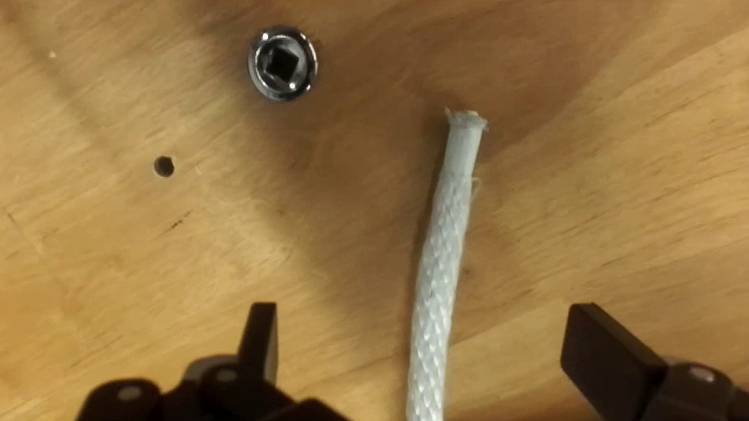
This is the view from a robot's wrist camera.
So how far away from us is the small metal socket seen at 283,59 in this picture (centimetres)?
21.1
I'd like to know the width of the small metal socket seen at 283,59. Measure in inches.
1.1
